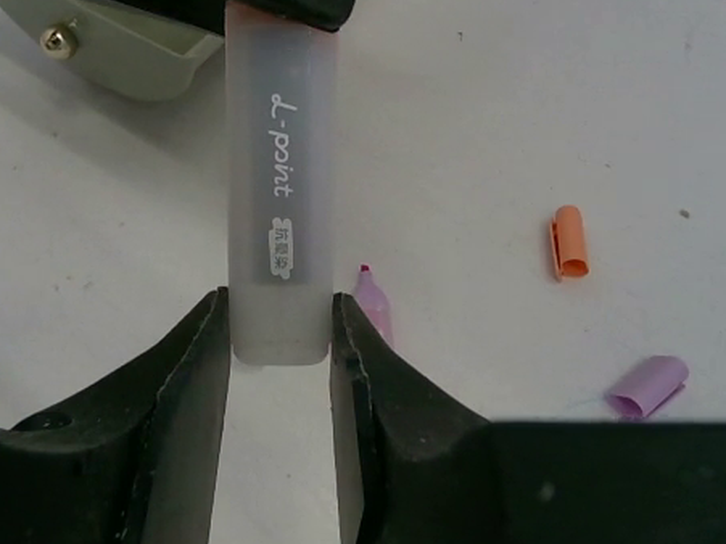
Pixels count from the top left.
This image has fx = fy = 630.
[request] What is the true length of the purple cap located at column 655, row 379, not its size in pixels, in mm? Digits only.
[reply] 42
[request] Width of the purple cap located at column 655, row 379 please. Use mm. Digits only.
[reply] 23
[request] Distance of the purple cap located at column 655, row 379 from the lens, in mm? Digits only.
[reply] 324
